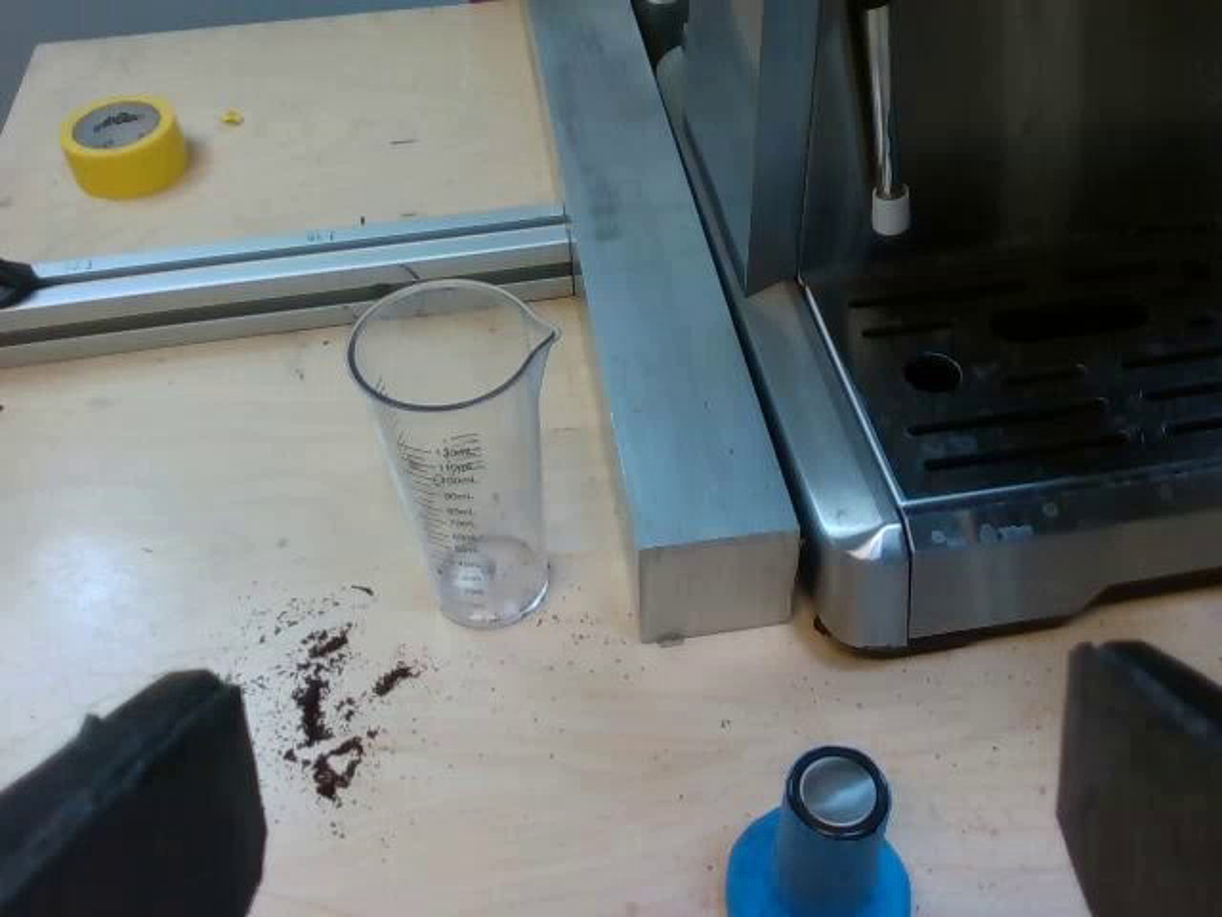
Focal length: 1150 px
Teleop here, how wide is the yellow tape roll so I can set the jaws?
0.054 meters

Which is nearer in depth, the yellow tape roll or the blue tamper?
The blue tamper

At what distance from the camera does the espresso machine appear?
0.393 meters

